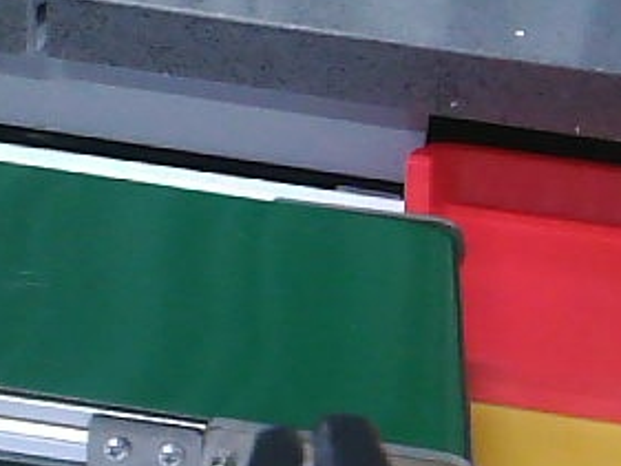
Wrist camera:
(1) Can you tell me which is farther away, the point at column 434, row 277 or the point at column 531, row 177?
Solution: the point at column 531, row 177
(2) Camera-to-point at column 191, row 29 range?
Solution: 58.5 centimetres
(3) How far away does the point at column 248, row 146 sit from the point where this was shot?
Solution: 62.8 centimetres
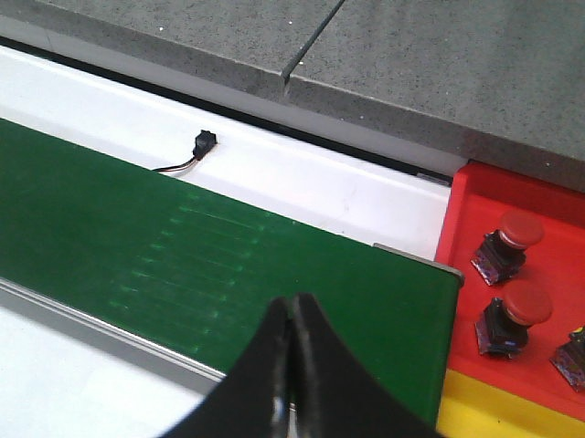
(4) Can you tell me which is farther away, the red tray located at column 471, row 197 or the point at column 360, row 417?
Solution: the red tray located at column 471, row 197
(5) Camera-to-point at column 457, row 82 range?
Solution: 51.0 centimetres
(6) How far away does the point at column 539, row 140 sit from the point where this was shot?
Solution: 45.1 centimetres
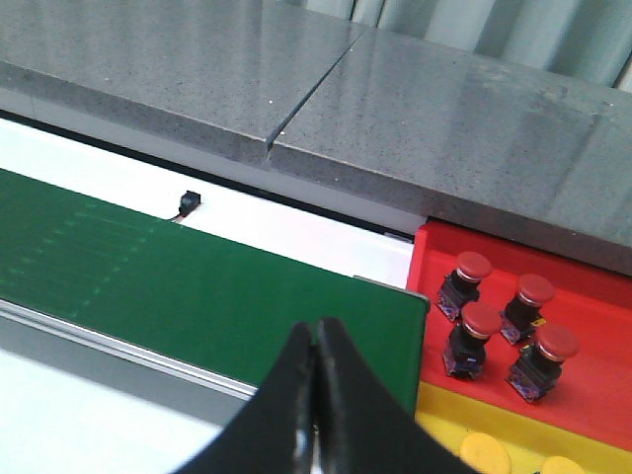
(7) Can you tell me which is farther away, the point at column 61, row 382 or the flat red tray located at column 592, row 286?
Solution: the flat red tray located at column 592, row 286
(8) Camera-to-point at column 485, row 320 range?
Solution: 44.8 centimetres
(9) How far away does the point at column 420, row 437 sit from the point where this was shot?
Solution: 6.8 centimetres
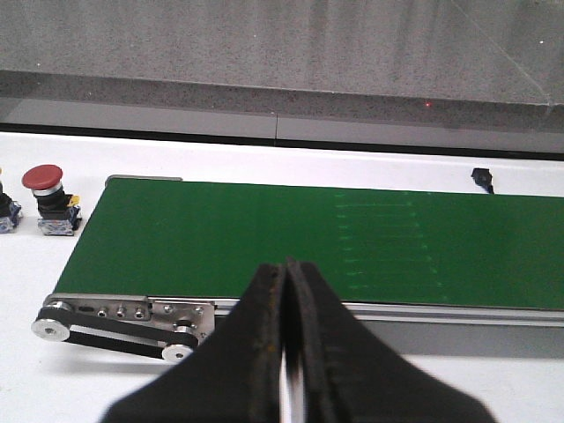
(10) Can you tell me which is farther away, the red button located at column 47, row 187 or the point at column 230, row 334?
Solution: the red button located at column 47, row 187
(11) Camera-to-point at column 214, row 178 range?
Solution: 58.2 centimetres
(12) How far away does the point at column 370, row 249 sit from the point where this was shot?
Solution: 40.0 centimetres
